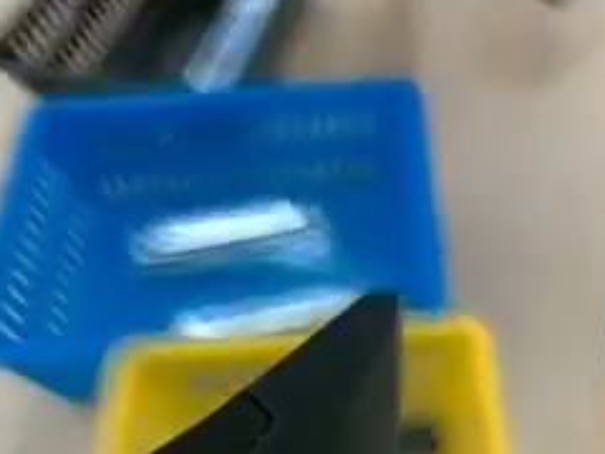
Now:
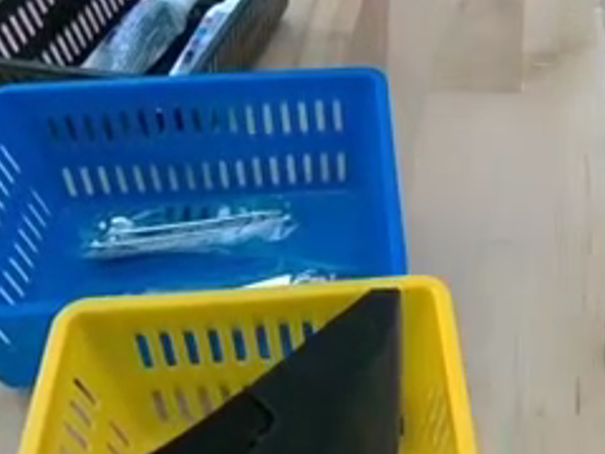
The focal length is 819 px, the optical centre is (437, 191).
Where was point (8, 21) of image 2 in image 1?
[37, 21]
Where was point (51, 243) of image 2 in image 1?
[97, 251]
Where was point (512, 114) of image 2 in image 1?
[547, 107]
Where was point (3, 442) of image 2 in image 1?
out of view
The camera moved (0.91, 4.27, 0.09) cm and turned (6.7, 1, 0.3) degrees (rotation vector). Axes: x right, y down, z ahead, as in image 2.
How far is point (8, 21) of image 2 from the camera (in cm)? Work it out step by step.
In image 1: (37, 21)
Lens distortion: small
With the camera's turn undone = (37, 21) rotated by (-6.7, -1, -0.3) degrees = (26, 120)
Parallax in y = 120 − 21 = 99 px
Pixels from centre = 120 − 191 = -71 px
Depth = (focal length × move down − pixels from centre × move ahead) / parallax = (819 × 4.27 − (-71) × 0.09) / 99 = (3497.13 − (-6.39)) / 99 = 3503.52 / 99 = 35.4 cm
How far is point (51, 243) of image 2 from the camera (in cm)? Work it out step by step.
In image 1: (97, 251)
Lens distortion: small
With the camera's turn undone = (97, 251) rotated by (-6.7, -1, -0.3) degrees = (75, 351)
Parallax in y = 351 − 243 = 108 px
Pixels from centre = 351 − 191 = 160 px
Depth = (focal length × move down − pixels from centre × move ahead) / parallax = (819 × 4.27 − 160 × 0.09) / 108 = (3497.13 − 14.4) / 108 = 3482.73 / 108 = 32.2 cm
